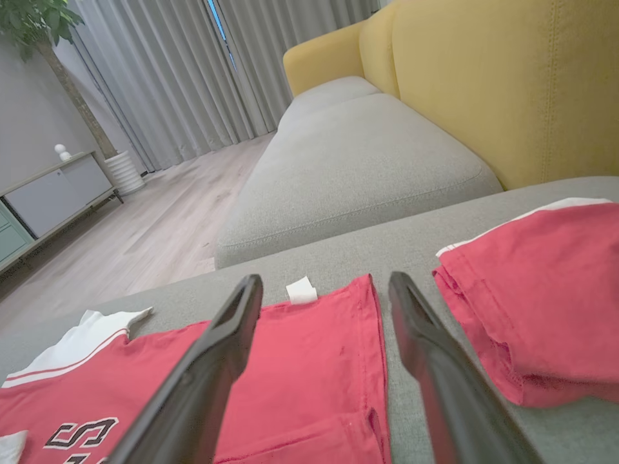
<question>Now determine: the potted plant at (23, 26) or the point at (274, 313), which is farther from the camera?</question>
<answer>the potted plant at (23, 26)</answer>
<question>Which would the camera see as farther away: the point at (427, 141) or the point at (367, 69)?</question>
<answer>the point at (367, 69)</answer>
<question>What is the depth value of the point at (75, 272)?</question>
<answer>1.77 meters</answer>
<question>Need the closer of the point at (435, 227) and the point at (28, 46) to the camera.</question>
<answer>the point at (435, 227)</answer>
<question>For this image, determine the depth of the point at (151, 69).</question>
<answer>3.40 meters</answer>
